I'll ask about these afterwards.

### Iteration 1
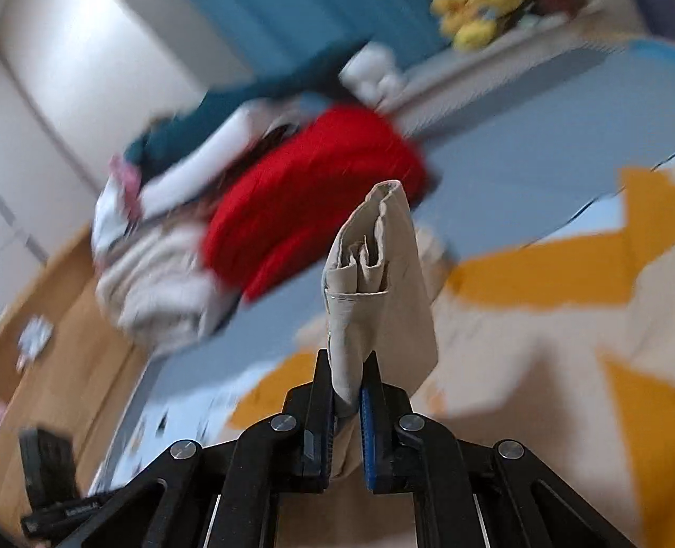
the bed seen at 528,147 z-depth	557mm
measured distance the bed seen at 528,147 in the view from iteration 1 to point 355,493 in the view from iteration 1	674mm

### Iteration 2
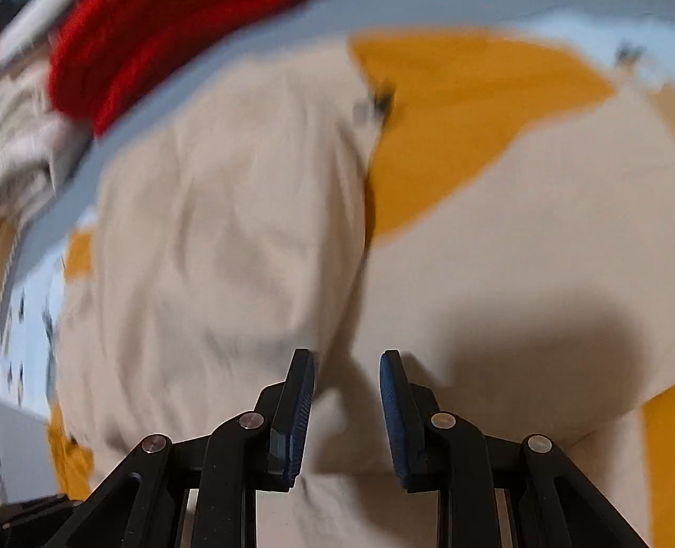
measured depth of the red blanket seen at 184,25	385mm
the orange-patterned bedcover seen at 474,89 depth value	192mm
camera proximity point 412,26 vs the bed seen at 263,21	point 412,26
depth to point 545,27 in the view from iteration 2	200mm
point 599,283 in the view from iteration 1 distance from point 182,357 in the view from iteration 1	1047mm

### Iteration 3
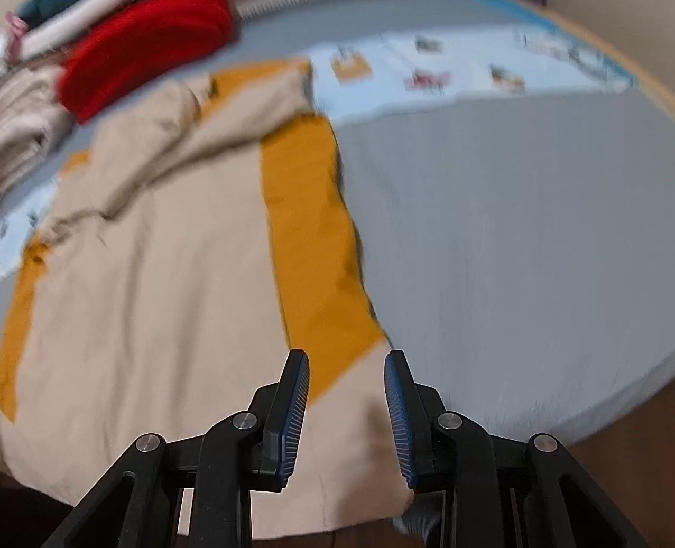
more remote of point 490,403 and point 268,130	point 268,130
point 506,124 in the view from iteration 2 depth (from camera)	179mm
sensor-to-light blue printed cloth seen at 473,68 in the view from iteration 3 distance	430mm
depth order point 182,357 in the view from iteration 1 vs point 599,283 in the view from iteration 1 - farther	point 182,357 in the view from iteration 1
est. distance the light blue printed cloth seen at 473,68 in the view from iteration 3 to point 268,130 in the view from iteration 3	353mm
